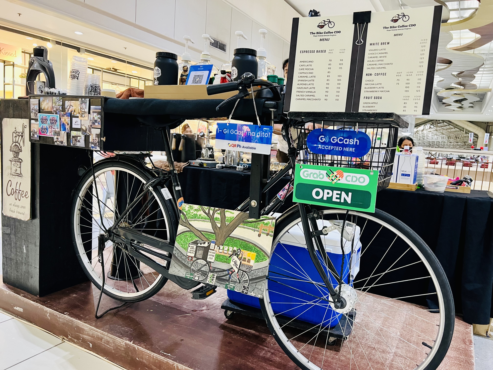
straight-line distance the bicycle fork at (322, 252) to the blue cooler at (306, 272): 29 cm
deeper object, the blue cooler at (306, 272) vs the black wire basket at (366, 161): the blue cooler
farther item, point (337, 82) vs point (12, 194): point (12, 194)
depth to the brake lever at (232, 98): 166 cm
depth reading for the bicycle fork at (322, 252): 178 cm
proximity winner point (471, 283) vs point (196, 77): point (196, 77)
